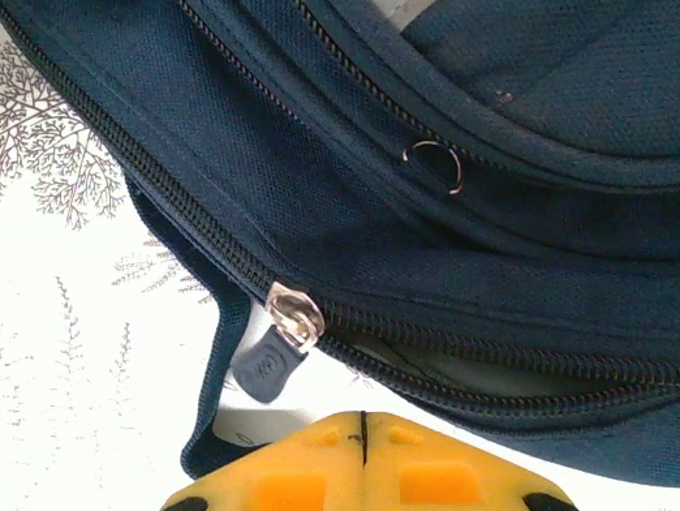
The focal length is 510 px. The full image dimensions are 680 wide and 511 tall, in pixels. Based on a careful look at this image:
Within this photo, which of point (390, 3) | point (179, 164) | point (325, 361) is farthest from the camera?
point (325, 361)

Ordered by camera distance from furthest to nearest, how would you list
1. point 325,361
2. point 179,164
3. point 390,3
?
point 325,361 → point 179,164 → point 390,3

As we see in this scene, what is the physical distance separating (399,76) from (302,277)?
1.71 inches

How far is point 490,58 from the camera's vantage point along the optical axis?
3.43 inches

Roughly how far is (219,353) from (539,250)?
3.84 inches

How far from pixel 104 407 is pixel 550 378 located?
13.3 cm

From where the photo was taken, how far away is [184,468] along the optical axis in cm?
15.5

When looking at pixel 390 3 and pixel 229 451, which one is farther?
pixel 229 451

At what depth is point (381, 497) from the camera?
63 mm

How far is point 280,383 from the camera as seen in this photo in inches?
5.86

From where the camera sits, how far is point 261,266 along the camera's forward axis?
10.6 centimetres

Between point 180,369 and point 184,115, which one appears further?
point 180,369

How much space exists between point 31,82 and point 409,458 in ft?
0.56

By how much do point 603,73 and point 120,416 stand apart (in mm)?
160

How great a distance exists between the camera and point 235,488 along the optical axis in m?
0.07

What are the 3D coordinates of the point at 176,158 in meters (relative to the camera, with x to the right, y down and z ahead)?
(-0.036, -0.021, 0.111)

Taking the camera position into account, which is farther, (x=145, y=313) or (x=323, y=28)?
(x=145, y=313)

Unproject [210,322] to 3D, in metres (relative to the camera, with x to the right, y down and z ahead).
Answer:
(-0.040, 0.021, 0.159)

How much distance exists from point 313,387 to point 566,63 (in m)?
0.11

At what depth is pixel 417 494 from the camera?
0.237 feet

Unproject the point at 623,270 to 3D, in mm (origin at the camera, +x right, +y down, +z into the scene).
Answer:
(59, 3, 104)

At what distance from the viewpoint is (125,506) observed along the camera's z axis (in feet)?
0.53

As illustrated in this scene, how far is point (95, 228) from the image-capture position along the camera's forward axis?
164mm
